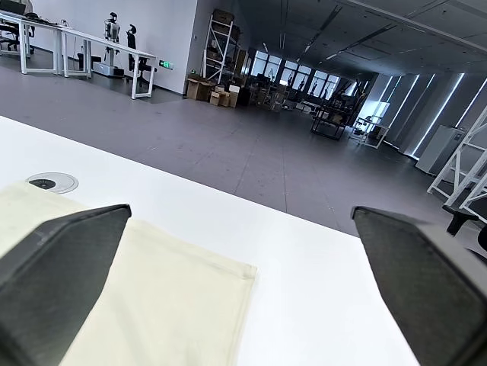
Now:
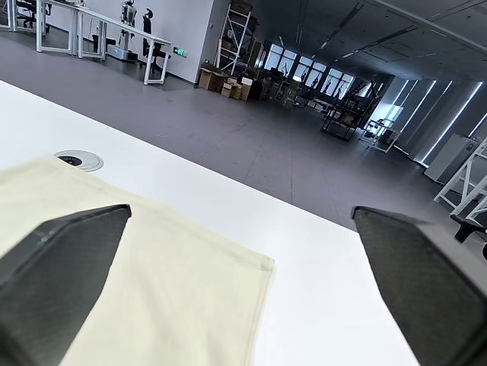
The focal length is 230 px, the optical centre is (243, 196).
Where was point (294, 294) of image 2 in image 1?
[277, 303]
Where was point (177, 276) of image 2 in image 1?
[152, 295]
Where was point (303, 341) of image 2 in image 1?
[285, 351]
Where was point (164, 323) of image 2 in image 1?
[137, 346]
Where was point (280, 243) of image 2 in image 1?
[263, 250]
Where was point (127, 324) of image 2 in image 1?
[96, 350]
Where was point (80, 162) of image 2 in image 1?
[53, 184]
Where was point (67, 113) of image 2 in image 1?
[43, 135]
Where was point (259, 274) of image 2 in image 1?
[241, 283]
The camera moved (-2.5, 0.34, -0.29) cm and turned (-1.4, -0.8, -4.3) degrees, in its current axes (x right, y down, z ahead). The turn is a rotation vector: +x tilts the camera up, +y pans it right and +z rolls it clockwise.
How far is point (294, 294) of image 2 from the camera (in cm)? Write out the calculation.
Same point in image 1: (277, 303)
Lens distortion: small
Corrected for the turn = (277, 303) rotated by (1.4, 0.8, 4.3) degrees = (272, 299)
Disparity in x = 272 - 294 = -22 px
Pixels from centre = 272 - 243 = 29 px
Depth = (focal length × move right - pixels from centre × move ahead) / disparity = (230 × (-2.5) - 29 × (-0.29)) / (-22) = (-575 - (-8.41)) / (-22) = -566.59 / (-22) = 25.8 cm
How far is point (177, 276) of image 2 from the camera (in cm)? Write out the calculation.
Same point in image 1: (152, 295)
Lens distortion: small
Corrected for the turn = (152, 295) rotated by (1.4, 0.8, 4.3) degrees = (150, 281)
Disparity in x = 150 - 177 = -27 px
Pixels from centre = 150 - 243 = -93 px
Depth = (focal length × move right - pixels from centre × move ahead) / disparity = (230 × (-2.5) - (-93) × (-0.29)) / (-27) = (-575 - 26.97) / (-27) = -601.97 / (-27) = 22.3 cm
